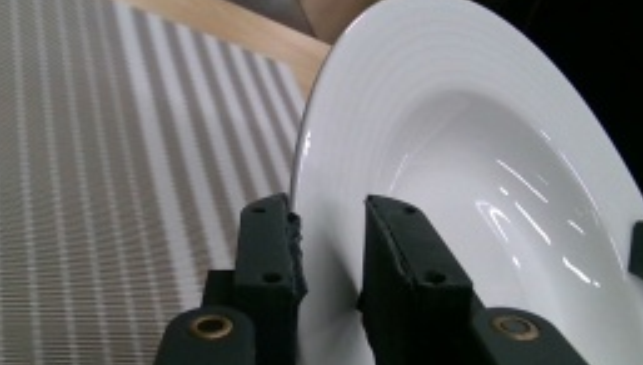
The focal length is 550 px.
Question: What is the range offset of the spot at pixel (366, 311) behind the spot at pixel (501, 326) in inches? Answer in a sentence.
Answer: Relative to the camera, the spot at pixel (366, 311) is deeper than the spot at pixel (501, 326) by 1.0 inches.

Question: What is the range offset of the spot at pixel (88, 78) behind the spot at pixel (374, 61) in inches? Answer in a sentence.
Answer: Relative to the camera, the spot at pixel (88, 78) is deeper than the spot at pixel (374, 61) by 5.5 inches.

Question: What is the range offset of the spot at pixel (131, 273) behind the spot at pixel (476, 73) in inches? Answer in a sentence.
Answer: Relative to the camera, the spot at pixel (131, 273) is deeper than the spot at pixel (476, 73) by 1.3 inches.

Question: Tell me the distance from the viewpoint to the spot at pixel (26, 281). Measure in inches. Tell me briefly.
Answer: The spot at pixel (26, 281) sits 7.7 inches from the camera.

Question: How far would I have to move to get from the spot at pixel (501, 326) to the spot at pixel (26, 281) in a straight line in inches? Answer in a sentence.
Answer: As the crow flies, the spot at pixel (501, 326) to the spot at pixel (26, 281) is 7.2 inches.

